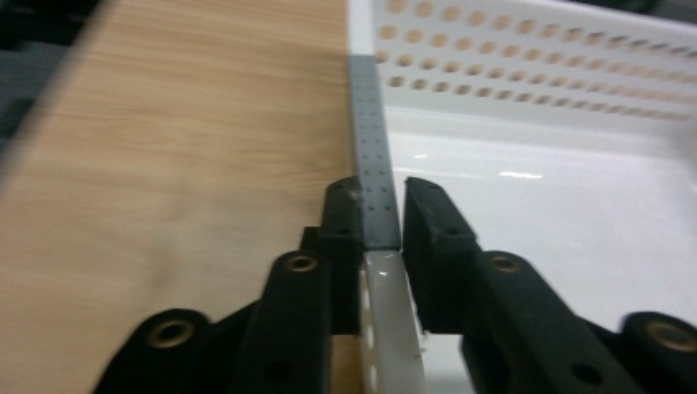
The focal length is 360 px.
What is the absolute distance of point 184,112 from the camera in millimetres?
208

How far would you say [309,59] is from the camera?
0.821ft

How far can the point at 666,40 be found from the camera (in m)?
0.197

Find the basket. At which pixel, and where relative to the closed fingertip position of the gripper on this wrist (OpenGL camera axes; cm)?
(525,74), offset (9.8, 8.1, -10.2)

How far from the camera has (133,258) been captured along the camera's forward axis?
0.163 meters

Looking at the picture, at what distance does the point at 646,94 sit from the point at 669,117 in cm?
3.4

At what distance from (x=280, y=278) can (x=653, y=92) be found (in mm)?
275

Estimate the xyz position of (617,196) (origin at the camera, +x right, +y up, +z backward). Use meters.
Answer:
(0.177, 0.000, -0.231)

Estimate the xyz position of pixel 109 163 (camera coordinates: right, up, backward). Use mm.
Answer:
(-124, 17, -184)

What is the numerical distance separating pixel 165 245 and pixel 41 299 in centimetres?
5.1

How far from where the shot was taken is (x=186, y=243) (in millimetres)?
171

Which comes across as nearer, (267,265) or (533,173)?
(267,265)

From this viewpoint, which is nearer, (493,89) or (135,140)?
(135,140)

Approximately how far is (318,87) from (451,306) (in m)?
0.191

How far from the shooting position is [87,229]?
0.544ft

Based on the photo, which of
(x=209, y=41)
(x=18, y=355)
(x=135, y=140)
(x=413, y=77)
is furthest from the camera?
(x=209, y=41)

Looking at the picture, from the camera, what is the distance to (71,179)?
0.176m

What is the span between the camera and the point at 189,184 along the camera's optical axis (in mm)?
186
